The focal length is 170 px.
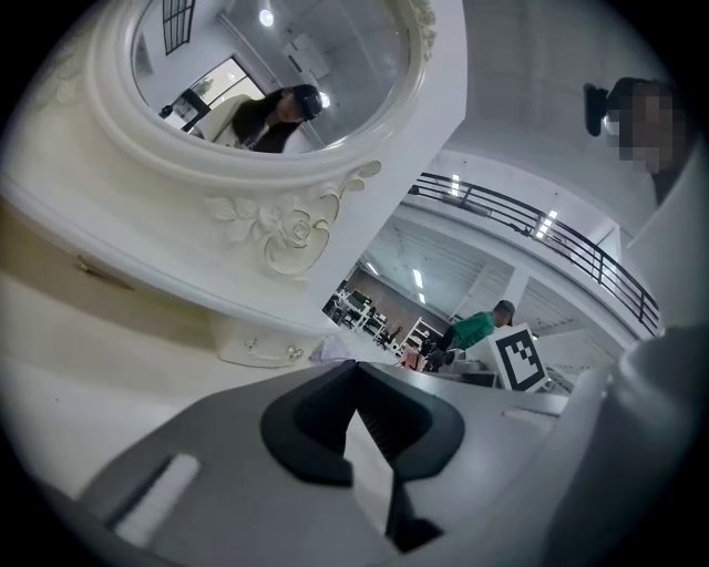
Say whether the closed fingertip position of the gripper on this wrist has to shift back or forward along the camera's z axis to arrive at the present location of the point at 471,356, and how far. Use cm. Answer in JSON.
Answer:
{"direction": "forward", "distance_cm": 3.7}

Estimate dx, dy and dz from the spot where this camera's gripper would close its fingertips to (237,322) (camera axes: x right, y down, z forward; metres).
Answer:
(-0.141, -0.007, 0.058)

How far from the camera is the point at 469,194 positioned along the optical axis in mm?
2397

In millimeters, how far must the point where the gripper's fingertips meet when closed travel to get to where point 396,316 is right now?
5060

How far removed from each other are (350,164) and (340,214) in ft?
0.368

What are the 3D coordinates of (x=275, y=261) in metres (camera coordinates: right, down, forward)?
(-0.137, -0.036, 0.277)

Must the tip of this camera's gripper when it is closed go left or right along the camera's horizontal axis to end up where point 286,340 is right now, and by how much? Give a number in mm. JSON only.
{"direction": "left", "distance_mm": 99}

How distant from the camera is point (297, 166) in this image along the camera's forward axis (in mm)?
207

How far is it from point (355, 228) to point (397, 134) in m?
0.251

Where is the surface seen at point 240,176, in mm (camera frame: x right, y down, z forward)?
(-139, -132, 164)

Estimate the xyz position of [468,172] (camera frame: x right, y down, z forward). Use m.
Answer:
(2.875, -2.776, 3.264)

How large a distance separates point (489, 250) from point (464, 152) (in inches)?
110.65

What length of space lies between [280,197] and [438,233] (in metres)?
2.583

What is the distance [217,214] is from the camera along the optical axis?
17.7cm

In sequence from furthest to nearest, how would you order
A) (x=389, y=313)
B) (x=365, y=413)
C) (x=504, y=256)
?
(x=389, y=313) → (x=504, y=256) → (x=365, y=413)

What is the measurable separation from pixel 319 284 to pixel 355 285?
16.434ft

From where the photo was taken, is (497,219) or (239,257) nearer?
(239,257)

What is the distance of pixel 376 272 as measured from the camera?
495.7 cm

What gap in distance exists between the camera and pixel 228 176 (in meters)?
0.154

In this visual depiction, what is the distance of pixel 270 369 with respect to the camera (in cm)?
21.4

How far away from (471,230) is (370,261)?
309.4 centimetres

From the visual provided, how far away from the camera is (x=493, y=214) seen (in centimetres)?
220.9

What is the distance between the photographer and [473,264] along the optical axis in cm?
245.7

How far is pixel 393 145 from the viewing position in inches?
13.89

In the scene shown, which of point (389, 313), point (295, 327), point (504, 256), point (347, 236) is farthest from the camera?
point (389, 313)
